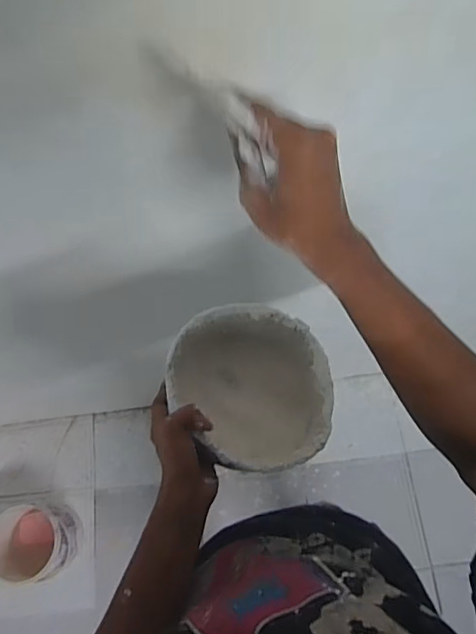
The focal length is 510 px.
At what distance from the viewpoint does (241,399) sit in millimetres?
623

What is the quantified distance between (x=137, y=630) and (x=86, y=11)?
1023mm

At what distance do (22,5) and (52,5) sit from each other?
5.9 centimetres

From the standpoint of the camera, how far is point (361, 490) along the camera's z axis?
131.7 centimetres

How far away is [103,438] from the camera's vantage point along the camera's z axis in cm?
143.7

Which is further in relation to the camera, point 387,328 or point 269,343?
point 269,343

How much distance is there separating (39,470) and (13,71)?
100.6cm

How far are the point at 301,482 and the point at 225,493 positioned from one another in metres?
0.213

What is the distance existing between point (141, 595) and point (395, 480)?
38.01 inches

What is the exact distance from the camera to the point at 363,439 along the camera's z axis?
1.421m

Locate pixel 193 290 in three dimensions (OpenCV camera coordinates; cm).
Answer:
(-12.3, -7.2, 140.0)

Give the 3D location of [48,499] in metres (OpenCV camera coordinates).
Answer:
(-0.520, 0.501, 1.387)

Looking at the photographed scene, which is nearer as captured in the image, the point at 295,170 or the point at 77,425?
the point at 295,170

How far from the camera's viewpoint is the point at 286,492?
4.506 feet

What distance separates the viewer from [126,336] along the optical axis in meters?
1.399

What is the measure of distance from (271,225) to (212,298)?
1.051 metres

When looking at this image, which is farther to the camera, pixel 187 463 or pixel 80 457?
pixel 80 457

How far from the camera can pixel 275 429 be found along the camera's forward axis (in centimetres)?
61.8

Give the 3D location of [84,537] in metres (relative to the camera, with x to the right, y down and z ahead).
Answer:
(-0.413, 0.596, 1.364)

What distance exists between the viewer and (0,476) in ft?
4.602

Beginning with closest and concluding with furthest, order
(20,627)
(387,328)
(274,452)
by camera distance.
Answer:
(387,328) → (274,452) → (20,627)

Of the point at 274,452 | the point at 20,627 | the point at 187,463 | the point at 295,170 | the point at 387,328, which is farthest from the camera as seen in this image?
the point at 20,627

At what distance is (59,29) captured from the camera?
994 millimetres
